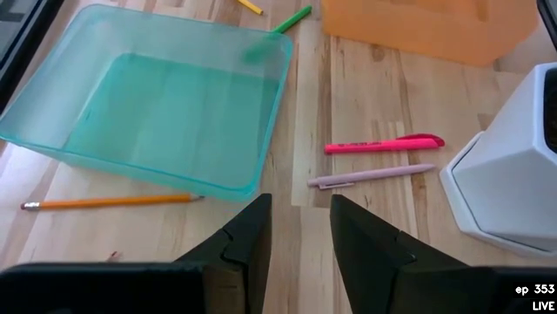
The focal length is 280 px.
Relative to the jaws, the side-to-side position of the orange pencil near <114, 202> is 18.8 cm to the left.
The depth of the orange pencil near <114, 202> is 29.9 cm.
